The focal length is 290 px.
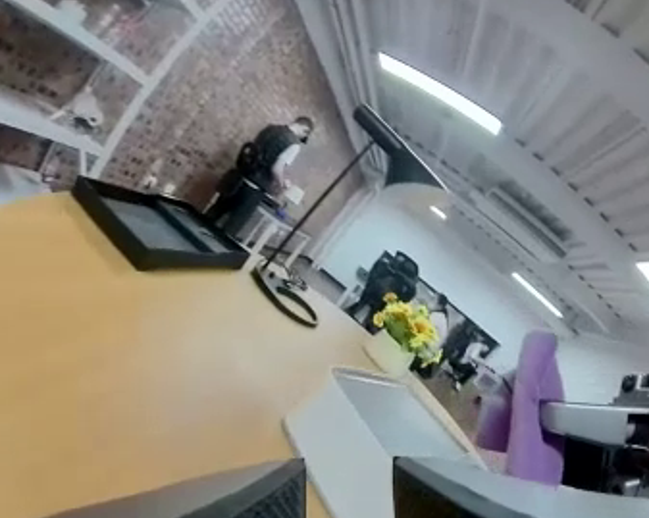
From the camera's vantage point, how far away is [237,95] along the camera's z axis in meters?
2.546

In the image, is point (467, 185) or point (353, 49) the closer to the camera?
point (353, 49)

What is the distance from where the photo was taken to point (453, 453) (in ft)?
1.000

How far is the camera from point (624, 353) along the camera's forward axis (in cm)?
297.5

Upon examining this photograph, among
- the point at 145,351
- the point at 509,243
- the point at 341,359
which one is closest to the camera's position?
the point at 145,351

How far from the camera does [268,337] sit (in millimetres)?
455

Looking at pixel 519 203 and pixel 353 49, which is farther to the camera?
pixel 519 203

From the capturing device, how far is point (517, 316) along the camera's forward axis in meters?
4.396

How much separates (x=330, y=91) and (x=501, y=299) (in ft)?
13.855

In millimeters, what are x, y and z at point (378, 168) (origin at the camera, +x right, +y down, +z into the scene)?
(926, -1617, 5074)

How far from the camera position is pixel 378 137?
2.142 ft

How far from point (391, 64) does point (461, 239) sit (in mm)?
3382

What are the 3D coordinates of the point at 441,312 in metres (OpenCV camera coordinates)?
(1.247, 0.554, 2.893)

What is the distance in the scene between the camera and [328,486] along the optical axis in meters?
0.213

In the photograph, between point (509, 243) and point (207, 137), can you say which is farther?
point (509, 243)

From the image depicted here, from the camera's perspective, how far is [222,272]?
22.77 inches

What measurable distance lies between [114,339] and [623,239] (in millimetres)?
4034

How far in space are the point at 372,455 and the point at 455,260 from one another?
5.097 metres

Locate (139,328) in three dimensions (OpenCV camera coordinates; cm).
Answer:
(-19.7, 6.7, 27.8)

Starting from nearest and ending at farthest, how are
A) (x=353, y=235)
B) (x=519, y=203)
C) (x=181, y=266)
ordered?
(x=181, y=266)
(x=519, y=203)
(x=353, y=235)

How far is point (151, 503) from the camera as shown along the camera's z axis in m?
0.058

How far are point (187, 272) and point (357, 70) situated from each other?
333.7 cm

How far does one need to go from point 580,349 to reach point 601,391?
1013 mm
